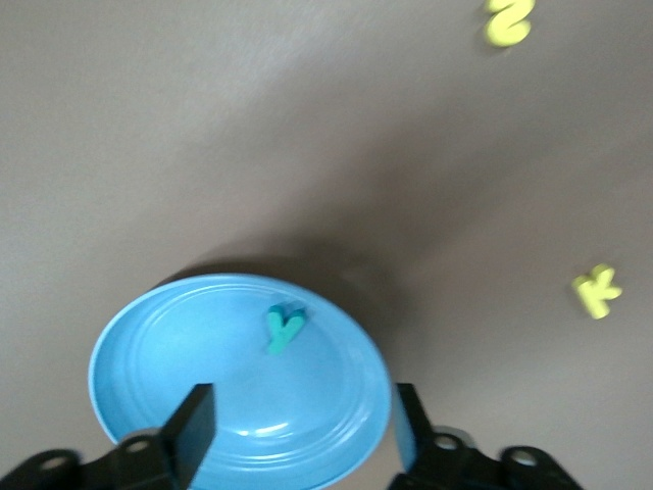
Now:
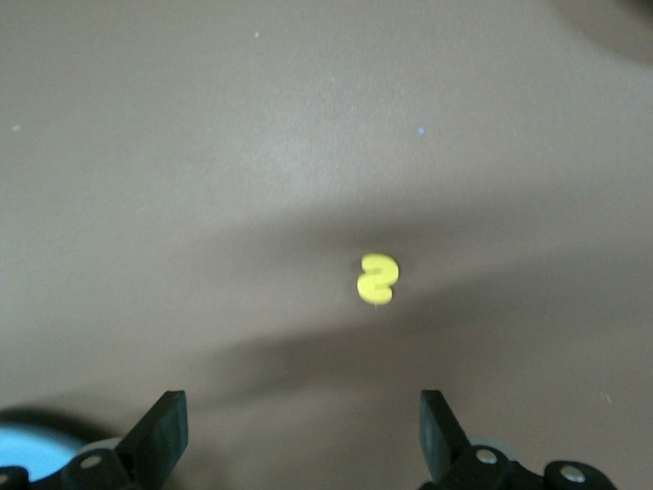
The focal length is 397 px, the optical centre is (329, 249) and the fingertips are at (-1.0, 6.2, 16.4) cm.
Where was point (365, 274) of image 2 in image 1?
[496, 14]
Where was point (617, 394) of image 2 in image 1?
out of view
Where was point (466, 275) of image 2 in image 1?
out of view
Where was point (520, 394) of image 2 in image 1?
out of view
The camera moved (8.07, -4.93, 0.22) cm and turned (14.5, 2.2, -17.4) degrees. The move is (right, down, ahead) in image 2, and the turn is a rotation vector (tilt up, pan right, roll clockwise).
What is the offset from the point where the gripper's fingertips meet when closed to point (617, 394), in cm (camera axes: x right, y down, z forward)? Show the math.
Match in image 1: out of view, so can't triangulate
Estimated depth: about 22.0 cm
Right of the camera: about 16.2 cm
Down from the camera: about 8.1 cm
Offset = (right, down, depth) - fingertips = (16.2, 8.1, 22.0) - (-1.0, 6.2, 16.4) = (17.2, 1.9, 5.6) cm
Between the fingers? no
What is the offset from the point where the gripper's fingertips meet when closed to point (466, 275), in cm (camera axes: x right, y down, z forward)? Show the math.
Match in image 1: out of view, so can't triangulate
Estimated depth: about 21.4 cm
Right of the camera = (x - centre x) * depth / focal length = (466 - 329) * 21.4 / 397 = 7.4 cm
Down from the camera = (y - centre y) * depth / focal length = (275 - 249) * 21.4 / 397 = 1.4 cm
Offset = (right, down, depth) - fingertips = (7.4, 1.4, 21.4) - (-1.0, 6.2, 16.4) = (8.4, -4.8, 5.0) cm
Between the fingers? no
